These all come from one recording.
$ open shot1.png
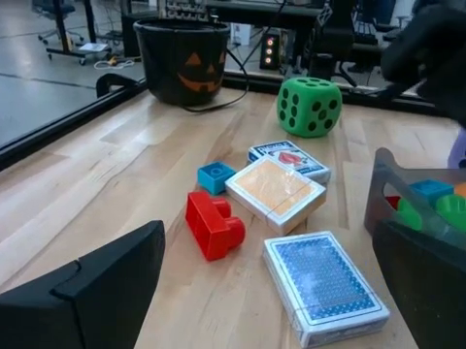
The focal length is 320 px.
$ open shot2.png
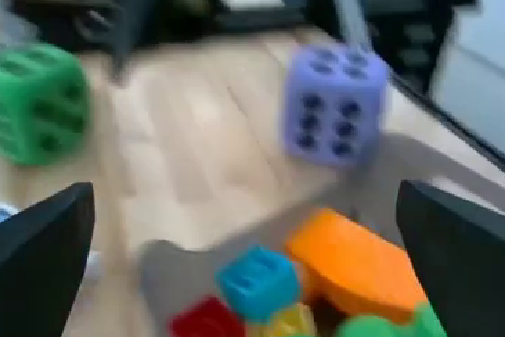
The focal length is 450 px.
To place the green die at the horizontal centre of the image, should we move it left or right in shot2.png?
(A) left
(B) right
(B)
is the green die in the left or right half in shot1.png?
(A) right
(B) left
(A)
